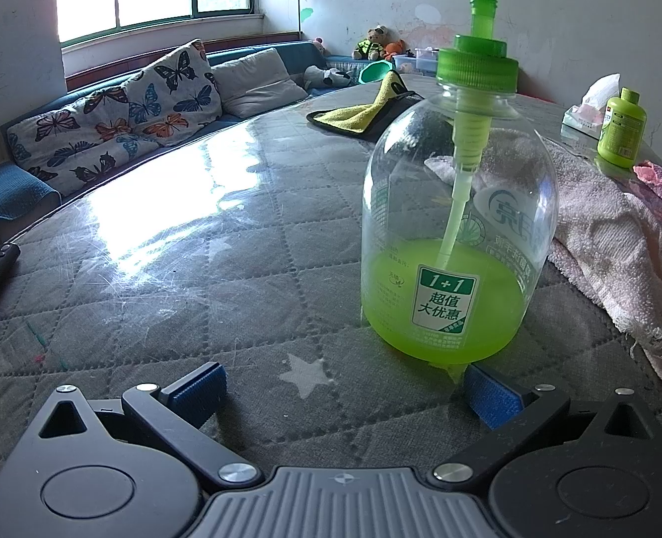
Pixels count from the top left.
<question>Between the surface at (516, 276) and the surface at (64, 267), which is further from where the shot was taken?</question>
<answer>the surface at (64, 267)</answer>
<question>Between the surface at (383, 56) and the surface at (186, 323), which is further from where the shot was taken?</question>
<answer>the surface at (383, 56)</answer>
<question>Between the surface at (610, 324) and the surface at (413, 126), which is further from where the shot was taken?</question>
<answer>the surface at (610, 324)</answer>
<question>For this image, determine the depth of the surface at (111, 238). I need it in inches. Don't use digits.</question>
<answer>ten inches</answer>
